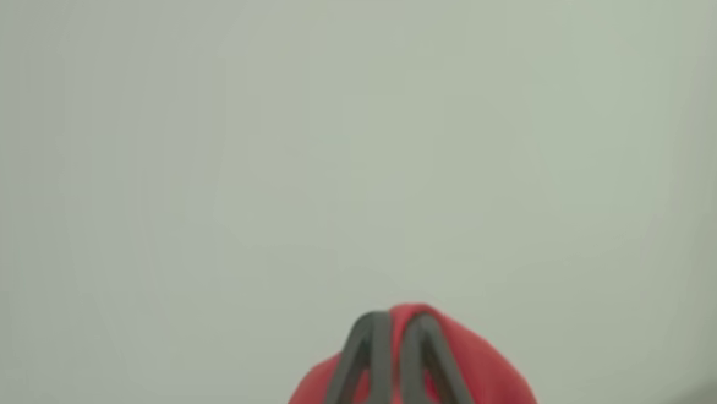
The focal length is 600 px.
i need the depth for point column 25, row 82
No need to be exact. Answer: 40 centimetres or so.
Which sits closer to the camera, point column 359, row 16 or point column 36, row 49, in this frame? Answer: Point column 36, row 49 is the nearer one.
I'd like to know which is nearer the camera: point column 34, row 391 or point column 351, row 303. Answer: The closer one is point column 34, row 391.
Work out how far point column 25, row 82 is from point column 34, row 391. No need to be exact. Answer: It comes to 21 centimetres.
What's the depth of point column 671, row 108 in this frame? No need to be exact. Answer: I'd estimate 84 centimetres.
